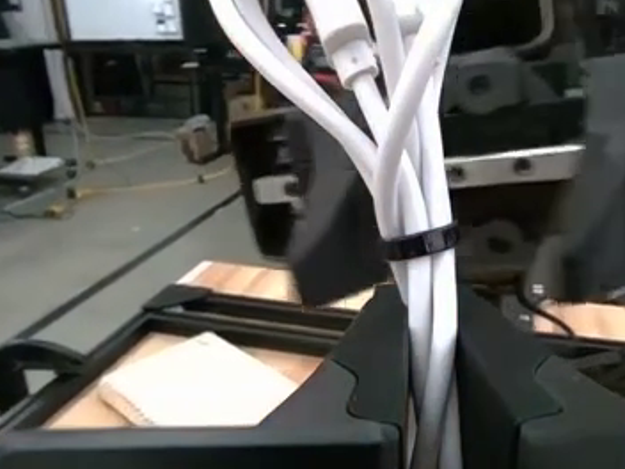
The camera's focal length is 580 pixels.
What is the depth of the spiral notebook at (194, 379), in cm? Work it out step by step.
Real size ~ 17.9 cm
Edge pixels: (100, 382), (286, 377)
Size in pixels = sqrt((286 - 100)**2 + (382 - 377)**2) = 186 px
Depth = focal length * real size / size in pixels = 580 * 17.9 / 186 = 55.8 cm
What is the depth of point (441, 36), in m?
0.087
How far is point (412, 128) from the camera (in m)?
0.090
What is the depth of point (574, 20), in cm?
17.9
